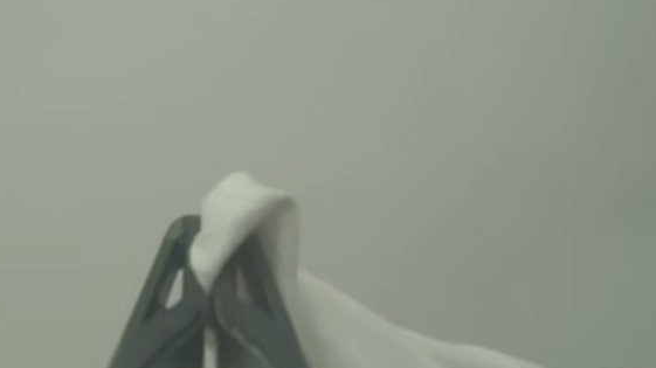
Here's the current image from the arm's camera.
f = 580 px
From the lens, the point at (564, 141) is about 27.2 inches away.
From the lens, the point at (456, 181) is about 24.8 inches away.
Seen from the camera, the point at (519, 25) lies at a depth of 26.9 inches.
